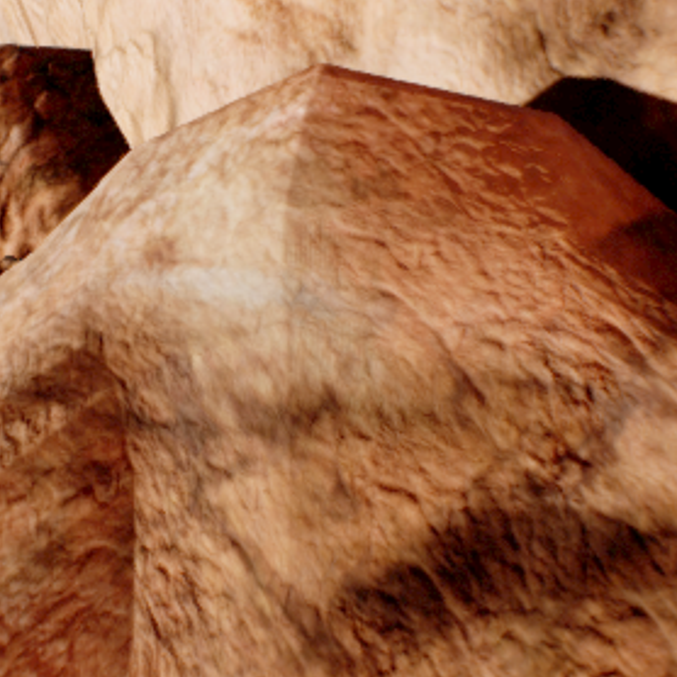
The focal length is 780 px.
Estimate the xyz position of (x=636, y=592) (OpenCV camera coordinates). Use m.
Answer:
(1.14, 0.99, 3.51)

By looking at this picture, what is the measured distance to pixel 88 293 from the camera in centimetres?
392

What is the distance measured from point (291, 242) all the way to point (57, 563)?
2192mm

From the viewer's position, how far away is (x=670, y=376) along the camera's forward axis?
11.3 ft

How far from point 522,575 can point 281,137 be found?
7.17 feet

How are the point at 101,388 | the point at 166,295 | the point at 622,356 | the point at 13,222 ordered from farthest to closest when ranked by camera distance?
the point at 13,222
the point at 101,388
the point at 166,295
the point at 622,356

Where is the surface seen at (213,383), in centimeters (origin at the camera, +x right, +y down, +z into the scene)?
(-64, 22, 385)

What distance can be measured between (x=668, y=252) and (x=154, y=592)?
2.96 meters

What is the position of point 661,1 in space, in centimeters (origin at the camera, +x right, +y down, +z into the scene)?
(158, -172, 415)

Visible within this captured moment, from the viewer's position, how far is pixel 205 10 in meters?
5.98

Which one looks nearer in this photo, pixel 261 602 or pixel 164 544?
pixel 261 602

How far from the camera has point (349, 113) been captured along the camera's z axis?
12.1ft

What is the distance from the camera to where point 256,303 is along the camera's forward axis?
12.0ft

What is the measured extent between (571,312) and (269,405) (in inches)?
54.3

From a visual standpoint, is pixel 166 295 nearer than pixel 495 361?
No

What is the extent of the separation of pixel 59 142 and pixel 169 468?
515 cm

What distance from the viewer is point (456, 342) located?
3550 mm

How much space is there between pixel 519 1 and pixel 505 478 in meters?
2.70

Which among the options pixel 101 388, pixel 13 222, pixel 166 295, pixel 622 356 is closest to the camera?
pixel 622 356

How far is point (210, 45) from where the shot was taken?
19.5 feet

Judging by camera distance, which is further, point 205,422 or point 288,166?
point 205,422

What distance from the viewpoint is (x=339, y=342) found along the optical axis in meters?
3.63

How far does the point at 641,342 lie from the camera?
136 inches
